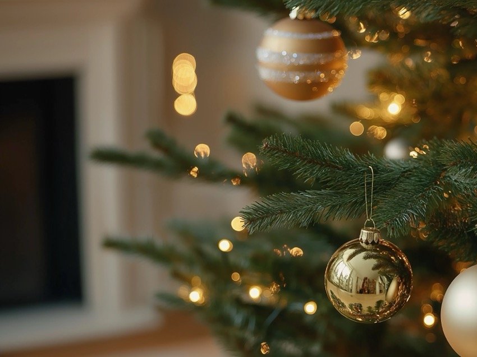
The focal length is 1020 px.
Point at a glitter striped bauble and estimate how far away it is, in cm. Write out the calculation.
Location: (302, 59)
Edge pixels: (257, 55), (346, 62)
Size in the image = √((346 − 257)² + (62 − 55)²) = 89 px
Actual size ≈ 7.3 cm
Distance = focal length × actual size ÷ size in the image = 1020 × 7.3 ÷ 89 = 83.7 cm
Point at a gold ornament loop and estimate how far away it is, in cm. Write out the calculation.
Location: (369, 199)
Edge pixels: (369, 166), (372, 226)
Size in the image = √((372 − 369)² + (226 − 166)²) = 60 px
Actual size ≈ 4.2 cm
Distance = focal length × actual size ÷ size in the image = 1020 × 4.2 ÷ 60 = 71.4 cm
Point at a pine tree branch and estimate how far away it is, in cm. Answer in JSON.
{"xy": [455, 179], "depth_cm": 67.7}
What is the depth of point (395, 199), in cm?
68.1
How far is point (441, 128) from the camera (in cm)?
101.9
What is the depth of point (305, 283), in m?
0.902
